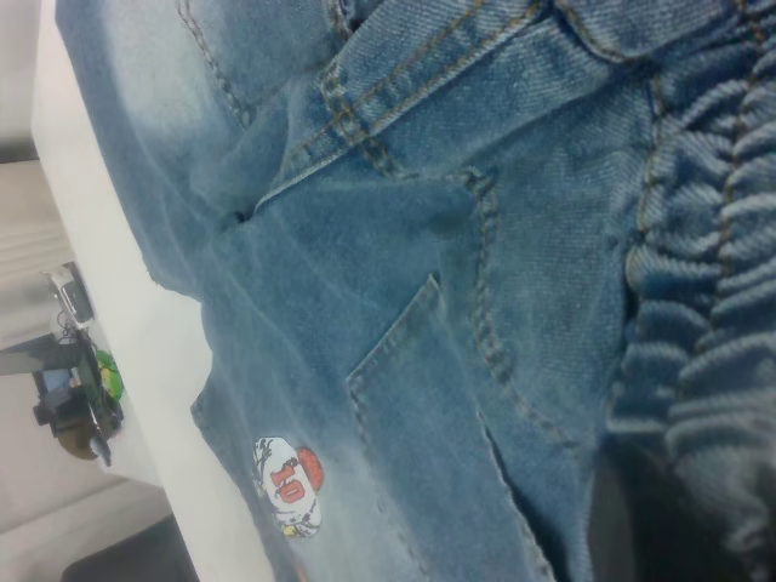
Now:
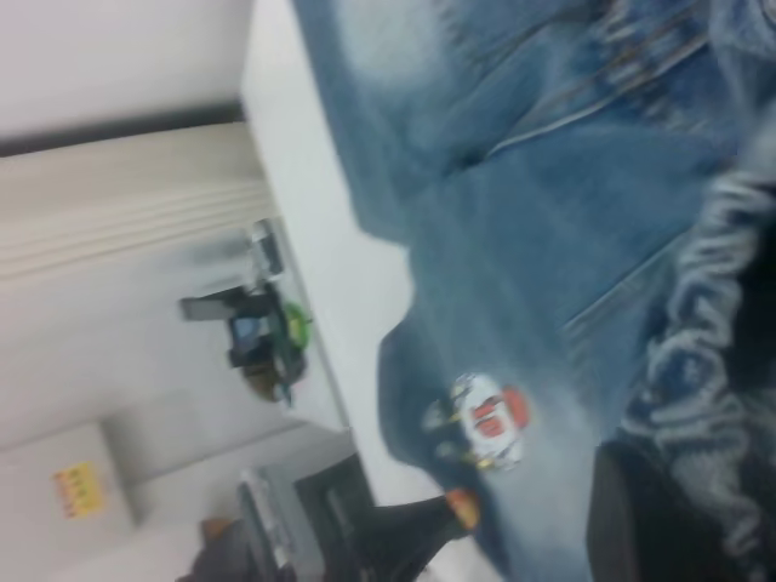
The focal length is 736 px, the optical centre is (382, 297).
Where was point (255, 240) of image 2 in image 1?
[60, 285]
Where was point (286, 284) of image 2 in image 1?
[95, 333]
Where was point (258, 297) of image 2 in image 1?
[67, 346]
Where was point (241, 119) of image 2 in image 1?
[35, 157]
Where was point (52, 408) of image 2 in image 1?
out of view
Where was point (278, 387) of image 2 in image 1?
[94, 441]
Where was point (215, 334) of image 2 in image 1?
[22, 388]
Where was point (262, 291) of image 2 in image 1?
[71, 340]
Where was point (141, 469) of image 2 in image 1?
out of view
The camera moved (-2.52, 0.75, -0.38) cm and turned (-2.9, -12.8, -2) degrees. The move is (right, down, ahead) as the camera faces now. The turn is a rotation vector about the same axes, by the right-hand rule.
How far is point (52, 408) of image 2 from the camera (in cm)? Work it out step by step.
Same point in image 1: out of view, so can't triangulate
Depth by eye: about 320.0 cm
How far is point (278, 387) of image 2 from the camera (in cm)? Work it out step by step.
Same point in image 1: (94, 441)
Lens distortion: small
With the camera's turn undone = (94, 441) rotated by (2.9, 12.8, 2) degrees = (269, 389)
Parallax in x = 269 - 278 = -9 px, too small to triangulate
Depth by eye: about 287.2 cm
